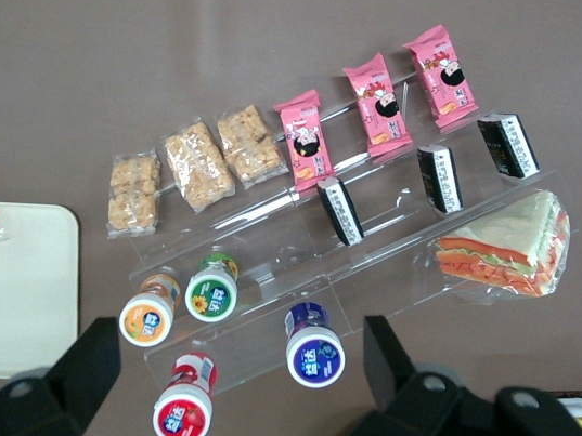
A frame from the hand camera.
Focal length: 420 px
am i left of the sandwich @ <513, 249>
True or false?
True
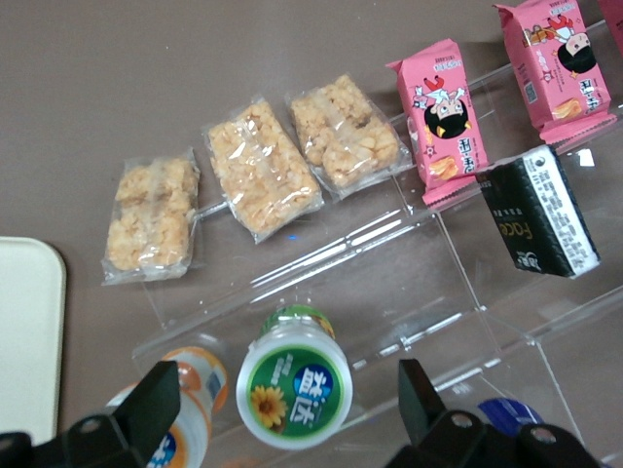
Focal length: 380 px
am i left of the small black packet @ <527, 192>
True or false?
True
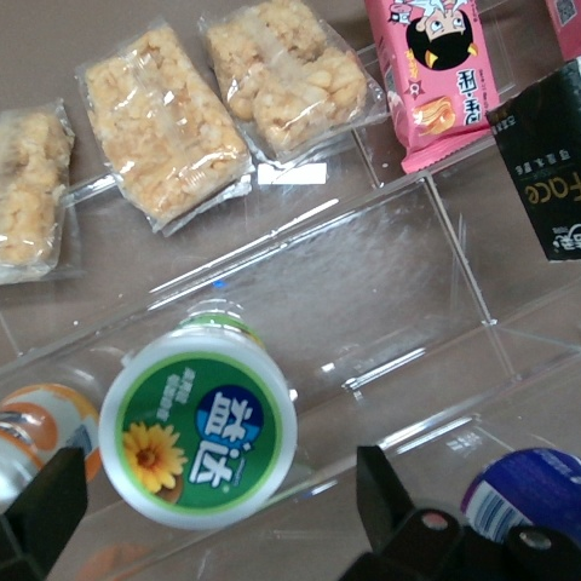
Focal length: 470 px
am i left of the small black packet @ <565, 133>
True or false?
True
